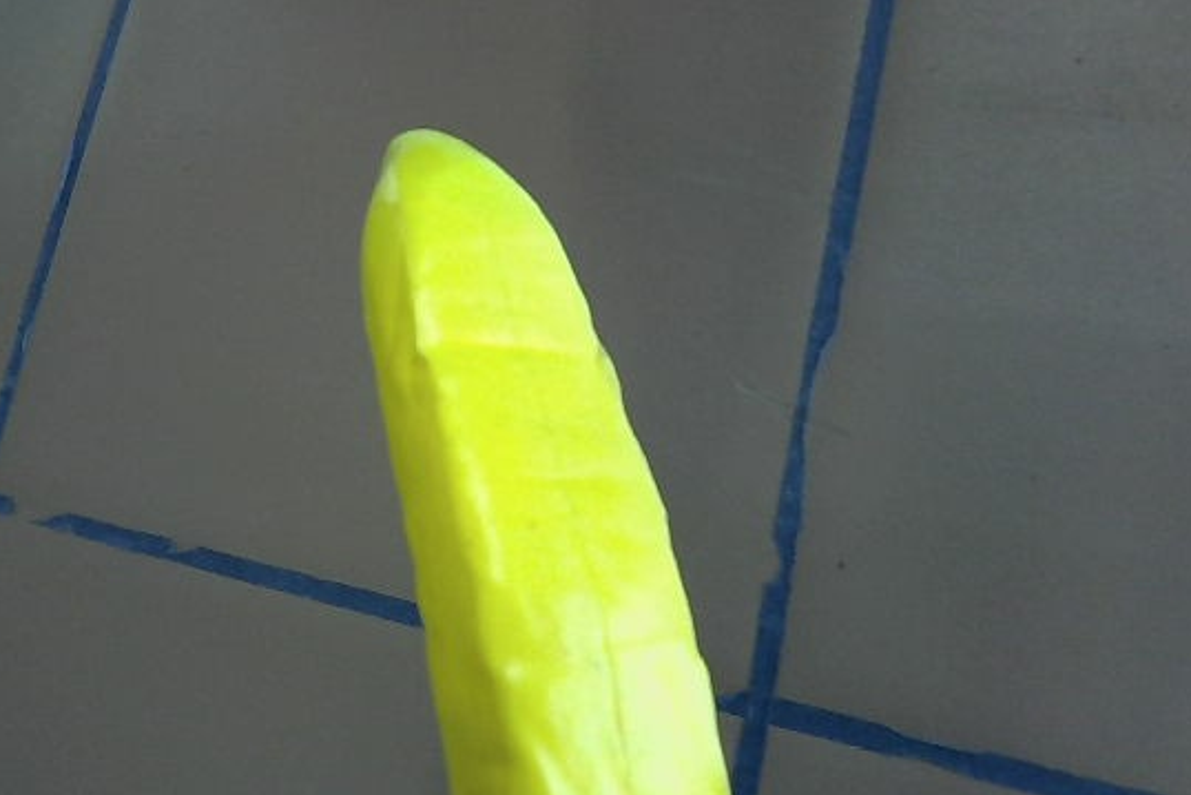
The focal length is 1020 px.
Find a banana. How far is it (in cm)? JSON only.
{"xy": [572, 692], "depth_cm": 13.2}
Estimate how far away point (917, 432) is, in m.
0.382
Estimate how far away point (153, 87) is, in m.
0.548
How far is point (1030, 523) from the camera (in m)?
0.363
